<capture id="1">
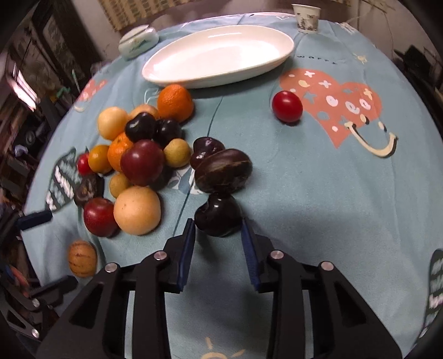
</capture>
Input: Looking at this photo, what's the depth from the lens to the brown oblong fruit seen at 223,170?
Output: 10.9 cm
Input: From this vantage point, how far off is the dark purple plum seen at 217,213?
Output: 10.9 cm
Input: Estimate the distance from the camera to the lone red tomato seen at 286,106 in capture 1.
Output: 13.9 cm
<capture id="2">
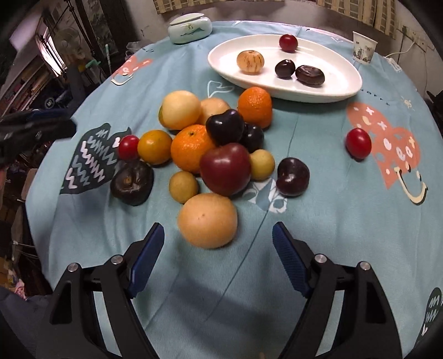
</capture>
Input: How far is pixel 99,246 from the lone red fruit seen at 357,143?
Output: 29.0 cm
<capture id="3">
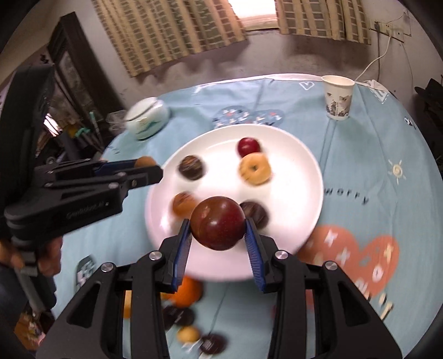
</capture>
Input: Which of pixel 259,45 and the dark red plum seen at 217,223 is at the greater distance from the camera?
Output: pixel 259,45
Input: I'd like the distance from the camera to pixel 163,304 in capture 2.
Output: 10.9 cm
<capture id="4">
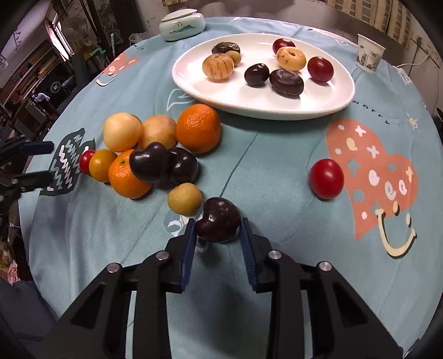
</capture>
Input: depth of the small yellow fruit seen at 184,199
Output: 12.3 cm
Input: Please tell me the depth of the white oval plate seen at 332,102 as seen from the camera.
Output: 15.4 cm
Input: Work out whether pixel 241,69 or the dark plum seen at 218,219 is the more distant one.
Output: pixel 241,69
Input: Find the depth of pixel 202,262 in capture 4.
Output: 12.1 cm
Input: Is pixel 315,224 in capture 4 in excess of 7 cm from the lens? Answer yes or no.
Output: yes
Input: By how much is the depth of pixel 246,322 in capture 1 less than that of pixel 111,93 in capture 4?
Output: 16.6 cm
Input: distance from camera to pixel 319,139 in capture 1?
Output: 14.1 cm
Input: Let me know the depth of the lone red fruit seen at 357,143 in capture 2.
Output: 12.6 cm
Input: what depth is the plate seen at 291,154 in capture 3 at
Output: 24.0 cm
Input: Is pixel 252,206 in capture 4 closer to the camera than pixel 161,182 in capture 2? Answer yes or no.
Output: yes
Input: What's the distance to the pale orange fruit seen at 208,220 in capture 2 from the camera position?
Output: 11.2 cm
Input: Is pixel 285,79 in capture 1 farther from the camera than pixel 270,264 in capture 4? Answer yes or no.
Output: yes
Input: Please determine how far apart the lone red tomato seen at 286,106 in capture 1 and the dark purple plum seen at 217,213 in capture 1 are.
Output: 11.5 cm
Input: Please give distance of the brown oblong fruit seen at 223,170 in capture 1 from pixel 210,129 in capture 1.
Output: 7.7 cm
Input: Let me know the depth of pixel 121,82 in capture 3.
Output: 112.9 cm
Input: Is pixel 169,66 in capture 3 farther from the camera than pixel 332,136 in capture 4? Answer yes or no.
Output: yes
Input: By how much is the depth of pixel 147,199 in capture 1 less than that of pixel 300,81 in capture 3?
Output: 25.4 cm
